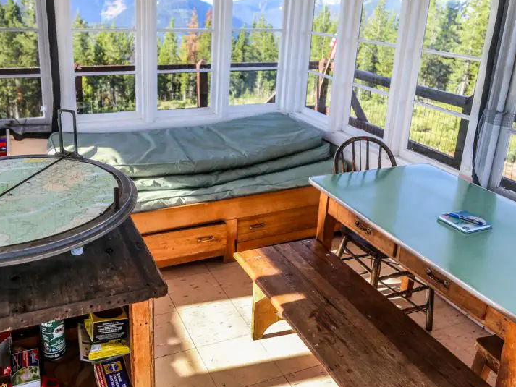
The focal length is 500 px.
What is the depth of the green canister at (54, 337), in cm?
180.5
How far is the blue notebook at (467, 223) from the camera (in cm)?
218.2
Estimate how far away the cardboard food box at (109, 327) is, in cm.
177.3
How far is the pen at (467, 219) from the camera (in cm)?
220.1
